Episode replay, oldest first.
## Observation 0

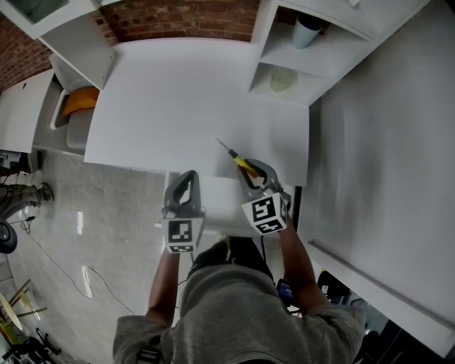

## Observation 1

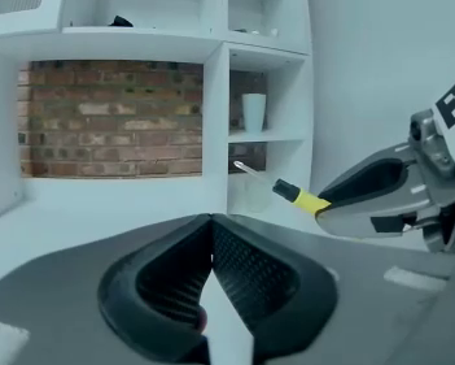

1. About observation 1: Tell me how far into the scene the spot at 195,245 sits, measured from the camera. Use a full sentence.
From the lens, the spot at 195,245 is about 103 mm away.
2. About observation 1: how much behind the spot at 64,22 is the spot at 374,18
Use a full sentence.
Along the viewing axis, the spot at 374,18 lies beyond the spot at 64,22 by 233 mm.
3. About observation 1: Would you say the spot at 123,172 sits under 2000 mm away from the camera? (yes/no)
yes
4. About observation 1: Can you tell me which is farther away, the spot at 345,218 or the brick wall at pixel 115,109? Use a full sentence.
Between the spot at 345,218 and the brick wall at pixel 115,109, the more distant from the lens is the brick wall at pixel 115,109.
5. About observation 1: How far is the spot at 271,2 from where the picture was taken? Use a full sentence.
Looking through the camera, the spot at 271,2 is about 555 mm away.
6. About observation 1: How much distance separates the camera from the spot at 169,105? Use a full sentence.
The camera is separated from the spot at 169,105 by 709 mm.
